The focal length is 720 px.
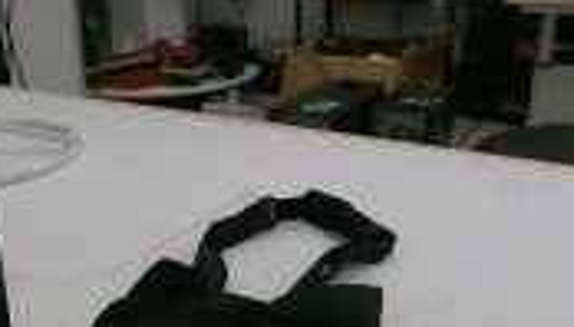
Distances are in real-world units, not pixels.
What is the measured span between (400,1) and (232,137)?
9.129ft

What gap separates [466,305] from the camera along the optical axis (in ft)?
0.869

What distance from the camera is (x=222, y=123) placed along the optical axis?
505 millimetres

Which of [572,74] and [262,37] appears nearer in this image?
[572,74]

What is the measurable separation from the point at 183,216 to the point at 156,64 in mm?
2873

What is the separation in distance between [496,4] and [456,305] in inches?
104.61

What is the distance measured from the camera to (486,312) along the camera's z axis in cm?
26.1

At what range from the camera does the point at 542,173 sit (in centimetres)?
40.3

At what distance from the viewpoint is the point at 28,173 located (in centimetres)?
40.5

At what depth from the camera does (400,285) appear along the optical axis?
280mm

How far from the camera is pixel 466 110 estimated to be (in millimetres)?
2885

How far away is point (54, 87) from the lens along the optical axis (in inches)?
96.80

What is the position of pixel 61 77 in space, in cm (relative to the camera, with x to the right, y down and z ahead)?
(-78.3, -29.5, 247.1)

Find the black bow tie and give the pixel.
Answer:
[252, 315]

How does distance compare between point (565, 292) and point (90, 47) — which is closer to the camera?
point (565, 292)

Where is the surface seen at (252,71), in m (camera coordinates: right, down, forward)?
(-0.157, -0.407, 3.222)

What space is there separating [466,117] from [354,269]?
8.509 feet

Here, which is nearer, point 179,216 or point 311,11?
point 179,216
